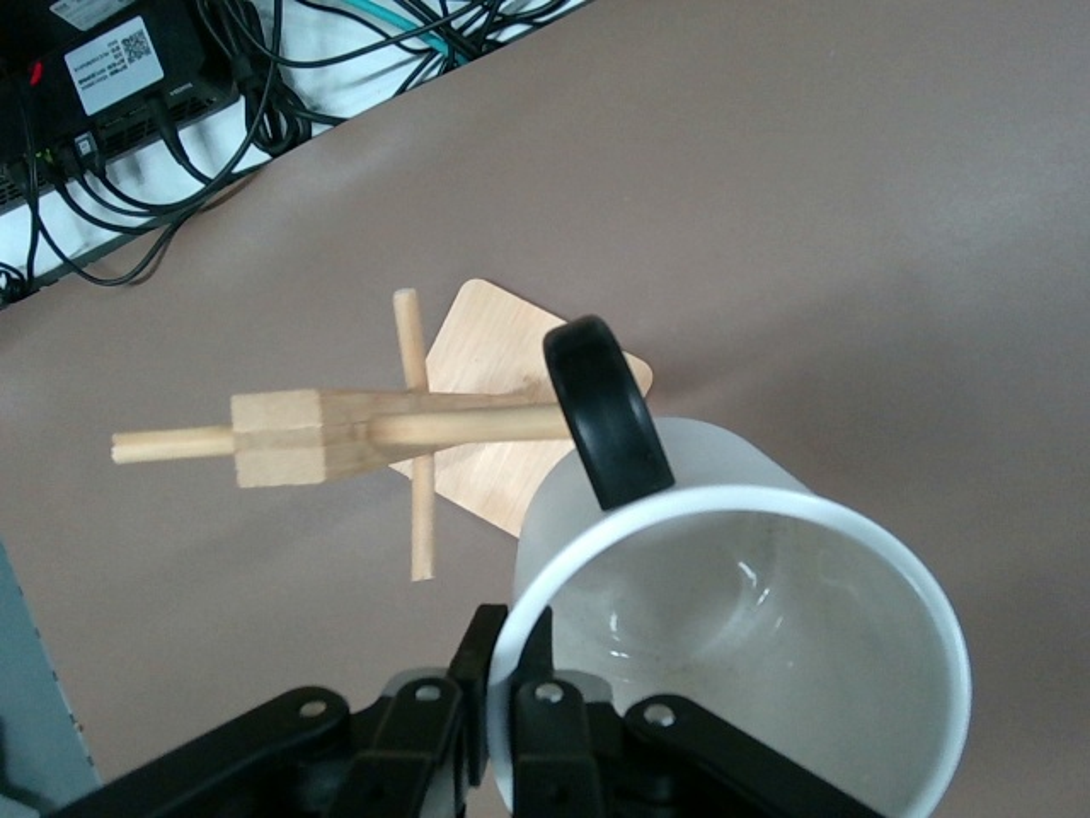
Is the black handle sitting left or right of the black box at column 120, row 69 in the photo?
Right.

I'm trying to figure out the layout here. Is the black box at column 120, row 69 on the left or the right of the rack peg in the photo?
Left.

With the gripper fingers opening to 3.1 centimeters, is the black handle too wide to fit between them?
No.

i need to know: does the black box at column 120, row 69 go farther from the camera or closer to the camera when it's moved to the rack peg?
Closer.

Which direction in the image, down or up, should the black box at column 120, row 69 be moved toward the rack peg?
Down.

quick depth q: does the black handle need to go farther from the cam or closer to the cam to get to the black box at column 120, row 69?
Farther.

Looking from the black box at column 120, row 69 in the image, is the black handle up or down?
Down.

